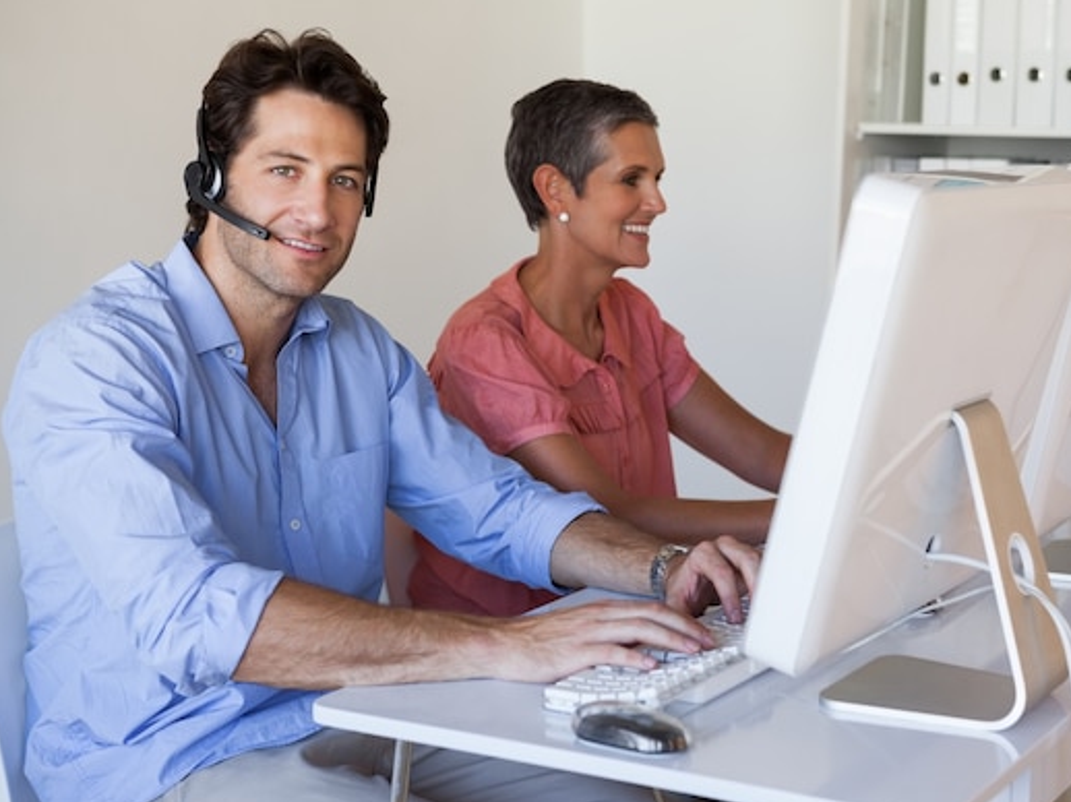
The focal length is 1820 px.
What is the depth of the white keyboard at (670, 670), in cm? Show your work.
Endpoints: (553, 711), (740, 624)
True size ~ 17.0 cm
Size in the image = sqrt((740 - 553)**2 + (711 - 624)**2) = 206 px
Depth = focal length * true size / size in the image = 1820 * 17.0 / 206 = 150.2 cm
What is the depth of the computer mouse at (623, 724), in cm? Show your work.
Endpoints: (574, 715), (690, 741)
True size ~ 8.9 cm
Size in the image = sqrt((690 - 574)**2 + (741 - 715)**2) = 119 px
Depth = focal length * true size / size in the image = 1820 * 8.9 / 119 = 136.1 cm
